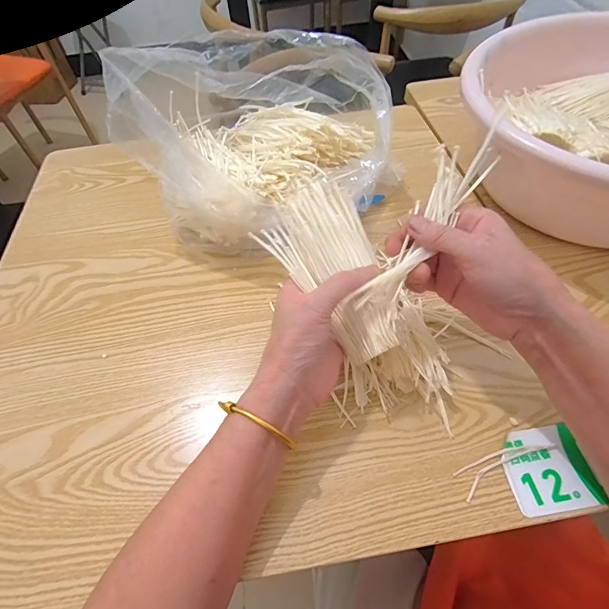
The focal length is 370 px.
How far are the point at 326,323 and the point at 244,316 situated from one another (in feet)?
0.50

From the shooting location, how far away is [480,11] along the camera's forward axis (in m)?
0.94

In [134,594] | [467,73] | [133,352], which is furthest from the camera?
[467,73]

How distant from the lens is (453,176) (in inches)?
10.92

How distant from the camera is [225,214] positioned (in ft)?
1.25

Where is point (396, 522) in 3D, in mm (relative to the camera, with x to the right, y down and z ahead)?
(68, 160, 272)

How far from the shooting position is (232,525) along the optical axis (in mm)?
228

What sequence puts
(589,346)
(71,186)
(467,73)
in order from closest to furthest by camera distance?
(589,346), (467,73), (71,186)

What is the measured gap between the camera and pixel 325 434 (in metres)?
0.31

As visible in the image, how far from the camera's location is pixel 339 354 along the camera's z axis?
0.979 feet

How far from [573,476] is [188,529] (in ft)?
0.92

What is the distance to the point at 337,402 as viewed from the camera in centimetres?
32.3

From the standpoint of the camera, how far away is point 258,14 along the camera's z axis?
1895 mm

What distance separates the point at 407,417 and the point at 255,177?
293 millimetres

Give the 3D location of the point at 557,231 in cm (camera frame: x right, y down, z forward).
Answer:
(27.5, -8.0, 40.4)

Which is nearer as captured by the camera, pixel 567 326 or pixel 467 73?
pixel 567 326

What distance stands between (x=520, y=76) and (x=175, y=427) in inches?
25.20

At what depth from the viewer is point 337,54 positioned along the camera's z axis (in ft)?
1.36

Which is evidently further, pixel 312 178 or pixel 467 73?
pixel 467 73

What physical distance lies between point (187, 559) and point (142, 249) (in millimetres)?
342

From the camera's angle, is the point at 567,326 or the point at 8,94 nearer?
the point at 567,326

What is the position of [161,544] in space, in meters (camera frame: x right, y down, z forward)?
(-0.083, 0.139, 0.215)

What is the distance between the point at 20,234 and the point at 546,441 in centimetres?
61.2
